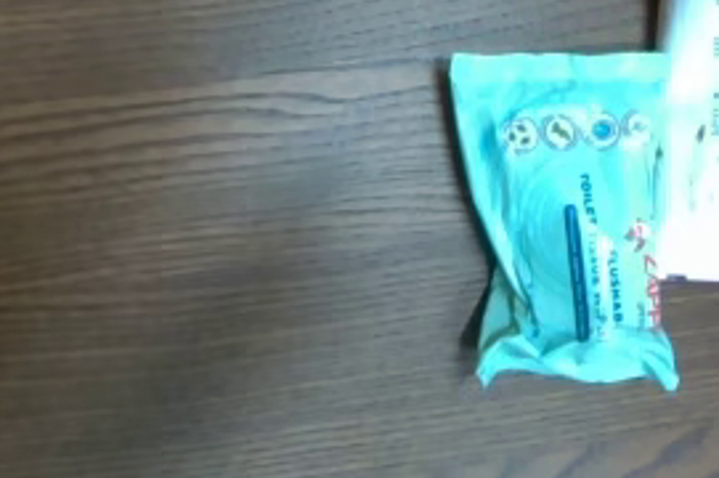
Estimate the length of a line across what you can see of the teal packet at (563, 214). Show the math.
Physical size ≈ 12.0 cm
Endpoints: (559, 56), (569, 377)
Apparent size = √((569 − 559)² + (377 − 56)²) = 321 px
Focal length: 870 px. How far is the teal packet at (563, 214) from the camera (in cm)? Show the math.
Depth = focal length × physical size / apparent size = 870 × 12.0 / 321 = 32.5 cm
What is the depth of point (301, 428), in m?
0.33
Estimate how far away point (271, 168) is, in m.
0.33
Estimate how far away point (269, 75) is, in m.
0.33
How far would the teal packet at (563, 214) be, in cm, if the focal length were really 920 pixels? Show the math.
Depth = focal length × physical size / apparent size = 920 × 12.0 / 321 = 34.4 cm
